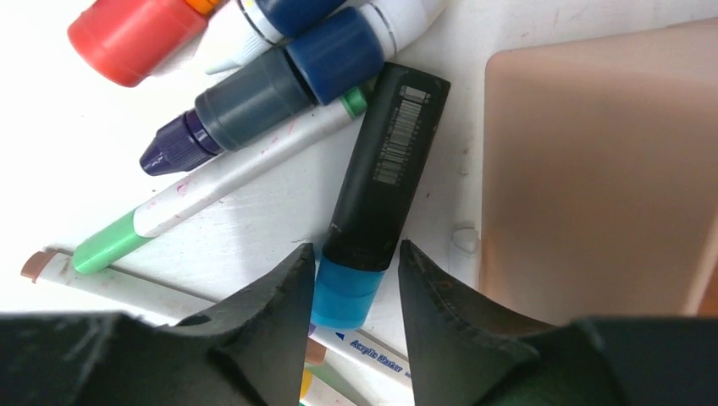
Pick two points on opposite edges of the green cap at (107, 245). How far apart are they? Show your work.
True size: about 1.2 cm
Opposite edges: (100, 232), (117, 260)
Size in the image = sqrt((117 - 100)^2 + (260 - 232)^2) = 33 px
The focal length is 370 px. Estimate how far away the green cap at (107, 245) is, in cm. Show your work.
Depth = focal length * true size / size in the image = 370 * 1.2 / 33 = 13.5 cm
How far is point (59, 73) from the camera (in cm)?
11.5
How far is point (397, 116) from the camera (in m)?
0.12
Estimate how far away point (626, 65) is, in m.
0.08
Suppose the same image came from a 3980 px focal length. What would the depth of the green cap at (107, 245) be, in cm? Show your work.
Depth = focal length * true size / size in the image = 3980 * 1.2 / 33 = 144.7 cm
